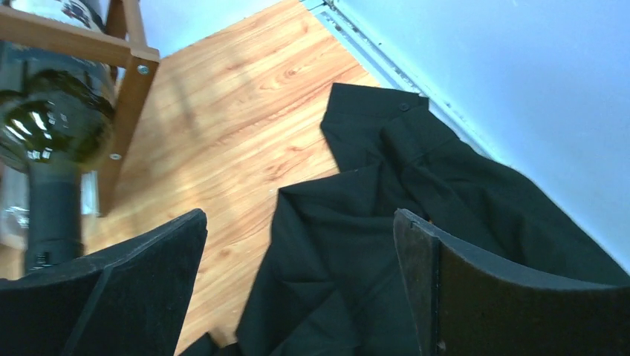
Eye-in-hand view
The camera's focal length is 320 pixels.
Ignoring the half of the frame that the bottle at (x=56, y=85) is in, which half remains to look at, right or left?
right
Rotating the image by a half turn, which half holds the bottle at (x=56, y=85), left or right?
right
